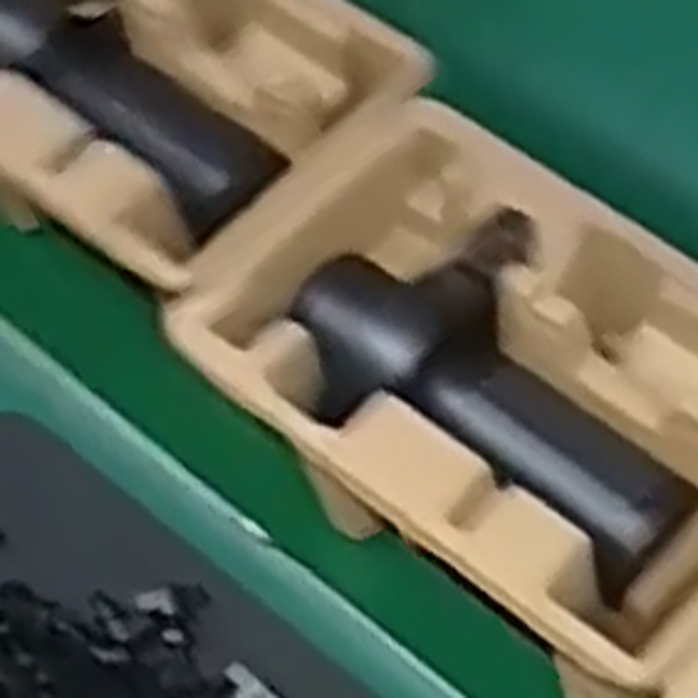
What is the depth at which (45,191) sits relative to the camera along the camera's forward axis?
0.650 metres

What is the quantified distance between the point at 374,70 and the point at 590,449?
18.2cm

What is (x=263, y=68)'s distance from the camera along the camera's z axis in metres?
0.704

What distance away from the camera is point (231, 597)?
26.58 inches

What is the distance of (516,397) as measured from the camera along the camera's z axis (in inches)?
24.15

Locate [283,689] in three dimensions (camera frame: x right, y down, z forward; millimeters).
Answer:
(-25, 134, 655)

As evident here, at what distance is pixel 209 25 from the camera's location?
74.3 cm

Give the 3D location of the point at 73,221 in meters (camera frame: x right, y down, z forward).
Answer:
(-0.106, -0.049, 0.650)

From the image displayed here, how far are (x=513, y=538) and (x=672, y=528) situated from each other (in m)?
0.084

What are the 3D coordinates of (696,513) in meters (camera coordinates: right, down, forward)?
(0.129, 0.061, 0.603)

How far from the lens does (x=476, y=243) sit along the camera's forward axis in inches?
24.74

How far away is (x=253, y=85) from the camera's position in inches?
27.59

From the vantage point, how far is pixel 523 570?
21.23 inches

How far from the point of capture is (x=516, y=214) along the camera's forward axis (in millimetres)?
621

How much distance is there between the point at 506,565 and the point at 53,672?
189 millimetres
